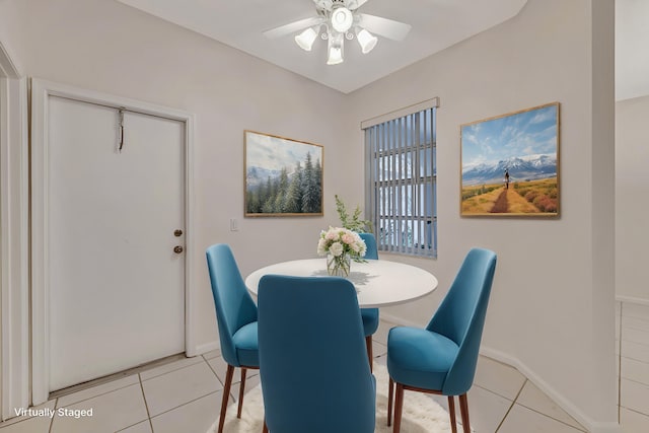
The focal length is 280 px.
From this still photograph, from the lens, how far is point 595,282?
5.15 ft

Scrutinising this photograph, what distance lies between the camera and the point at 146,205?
2156 mm

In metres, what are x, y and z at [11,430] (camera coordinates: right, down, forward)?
(-1.70, 1.16, 1.51)

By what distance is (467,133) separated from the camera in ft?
7.95

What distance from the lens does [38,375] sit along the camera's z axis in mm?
1707

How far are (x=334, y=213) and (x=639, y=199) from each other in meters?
3.93

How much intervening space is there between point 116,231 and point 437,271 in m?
2.73

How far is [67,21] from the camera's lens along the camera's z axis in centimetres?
183

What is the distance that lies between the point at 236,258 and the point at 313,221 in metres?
0.99

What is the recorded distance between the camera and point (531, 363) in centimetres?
201

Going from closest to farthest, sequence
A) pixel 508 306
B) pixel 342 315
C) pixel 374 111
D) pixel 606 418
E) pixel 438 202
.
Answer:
pixel 342 315 < pixel 606 418 < pixel 508 306 < pixel 438 202 < pixel 374 111

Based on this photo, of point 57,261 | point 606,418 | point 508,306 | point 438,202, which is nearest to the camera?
point 606,418

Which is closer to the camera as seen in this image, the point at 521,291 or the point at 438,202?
the point at 521,291

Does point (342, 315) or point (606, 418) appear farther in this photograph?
point (606, 418)

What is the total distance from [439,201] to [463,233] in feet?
1.27

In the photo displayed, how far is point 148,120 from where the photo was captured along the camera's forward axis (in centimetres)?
218

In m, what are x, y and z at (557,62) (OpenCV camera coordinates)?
(1.52, -1.00, 1.82)

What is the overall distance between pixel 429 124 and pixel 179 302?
9.29ft

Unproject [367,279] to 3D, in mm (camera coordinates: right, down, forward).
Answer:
(239, 348, 1543)

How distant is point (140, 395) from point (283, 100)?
9.04 feet

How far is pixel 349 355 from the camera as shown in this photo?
862mm

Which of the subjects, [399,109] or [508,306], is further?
[399,109]

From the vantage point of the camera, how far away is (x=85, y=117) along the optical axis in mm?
1925
